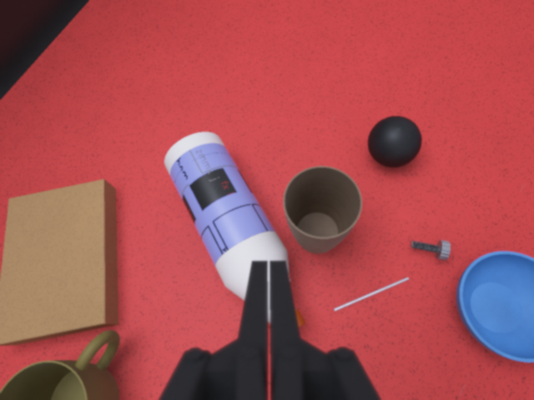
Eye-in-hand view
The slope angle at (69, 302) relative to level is 0 deg.
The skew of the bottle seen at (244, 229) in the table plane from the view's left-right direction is 61 deg.
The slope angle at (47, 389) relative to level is 79 deg.
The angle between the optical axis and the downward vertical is 22 deg.
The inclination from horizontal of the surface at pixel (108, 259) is 88 deg.
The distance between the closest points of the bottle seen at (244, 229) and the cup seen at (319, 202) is 0.012 metres.
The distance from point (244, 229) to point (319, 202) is 0.087 metres.
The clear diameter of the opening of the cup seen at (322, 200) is 0.060 metres.
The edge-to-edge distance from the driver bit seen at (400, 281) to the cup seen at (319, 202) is 0.052 metres.
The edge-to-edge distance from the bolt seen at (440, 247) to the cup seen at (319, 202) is 0.067 metres.
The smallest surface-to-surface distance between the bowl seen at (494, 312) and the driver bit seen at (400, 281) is 0.041 metres.
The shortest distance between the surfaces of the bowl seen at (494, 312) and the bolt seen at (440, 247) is 0.017 metres.
